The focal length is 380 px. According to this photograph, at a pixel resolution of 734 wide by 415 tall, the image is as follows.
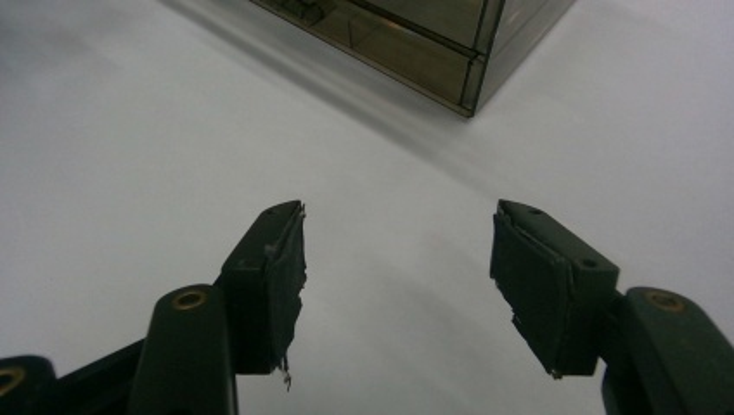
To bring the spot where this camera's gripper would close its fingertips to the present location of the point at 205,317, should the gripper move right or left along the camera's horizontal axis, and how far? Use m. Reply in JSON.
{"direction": "left", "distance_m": 0.035}

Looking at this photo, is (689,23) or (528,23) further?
(689,23)

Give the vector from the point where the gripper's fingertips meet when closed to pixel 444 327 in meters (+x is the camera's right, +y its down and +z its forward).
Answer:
(0.022, 0.041, 0.035)

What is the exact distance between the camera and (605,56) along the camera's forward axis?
205 millimetres

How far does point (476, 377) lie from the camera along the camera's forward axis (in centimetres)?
13.8

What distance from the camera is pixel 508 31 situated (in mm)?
157

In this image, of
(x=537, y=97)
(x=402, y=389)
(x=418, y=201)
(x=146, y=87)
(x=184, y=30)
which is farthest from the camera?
(x=184, y=30)

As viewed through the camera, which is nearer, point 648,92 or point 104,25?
point 648,92

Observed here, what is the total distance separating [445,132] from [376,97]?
4.3 cm

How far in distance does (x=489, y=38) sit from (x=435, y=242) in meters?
0.086

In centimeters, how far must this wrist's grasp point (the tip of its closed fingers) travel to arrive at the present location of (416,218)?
5.8

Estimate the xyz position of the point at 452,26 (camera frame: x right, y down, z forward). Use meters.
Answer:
(0.036, -0.076, 0.157)

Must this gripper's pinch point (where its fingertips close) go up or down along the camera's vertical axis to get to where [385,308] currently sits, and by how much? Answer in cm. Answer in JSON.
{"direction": "down", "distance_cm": 3.4}

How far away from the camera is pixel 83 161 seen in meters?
0.196

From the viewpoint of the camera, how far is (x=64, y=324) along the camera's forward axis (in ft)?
0.518

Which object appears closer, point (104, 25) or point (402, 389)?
point (402, 389)

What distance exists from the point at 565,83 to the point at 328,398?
190 millimetres

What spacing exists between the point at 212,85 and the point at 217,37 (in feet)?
0.136

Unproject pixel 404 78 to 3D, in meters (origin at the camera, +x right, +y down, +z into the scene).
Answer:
(0.020, -0.069, 0.202)

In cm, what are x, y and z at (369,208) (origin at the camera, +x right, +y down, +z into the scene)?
(0.1, 0.1, 17.3)

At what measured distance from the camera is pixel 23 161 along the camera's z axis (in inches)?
7.81

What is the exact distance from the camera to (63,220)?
18.1 cm

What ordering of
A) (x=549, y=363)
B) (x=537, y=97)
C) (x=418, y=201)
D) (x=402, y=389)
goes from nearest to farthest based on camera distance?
(x=549, y=363)
(x=402, y=389)
(x=418, y=201)
(x=537, y=97)

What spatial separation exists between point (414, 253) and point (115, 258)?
13.5 centimetres

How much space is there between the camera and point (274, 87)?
0.693 ft

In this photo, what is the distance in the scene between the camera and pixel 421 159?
182mm
